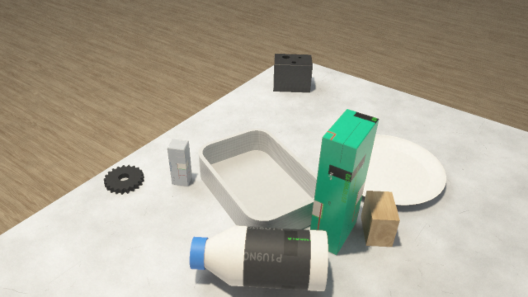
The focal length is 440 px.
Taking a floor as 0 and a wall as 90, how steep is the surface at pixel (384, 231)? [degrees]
90
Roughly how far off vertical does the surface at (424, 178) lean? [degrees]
90
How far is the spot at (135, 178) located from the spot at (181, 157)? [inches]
2.7
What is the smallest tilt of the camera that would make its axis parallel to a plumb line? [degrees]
53
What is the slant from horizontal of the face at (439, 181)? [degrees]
33
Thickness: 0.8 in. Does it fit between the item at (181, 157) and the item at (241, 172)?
no
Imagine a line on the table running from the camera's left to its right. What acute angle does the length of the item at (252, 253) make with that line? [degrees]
3
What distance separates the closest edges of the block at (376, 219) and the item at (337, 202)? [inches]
0.2
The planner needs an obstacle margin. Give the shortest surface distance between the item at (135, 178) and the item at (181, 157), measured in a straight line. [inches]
1.4
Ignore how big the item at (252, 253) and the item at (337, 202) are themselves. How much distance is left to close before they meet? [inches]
0.4
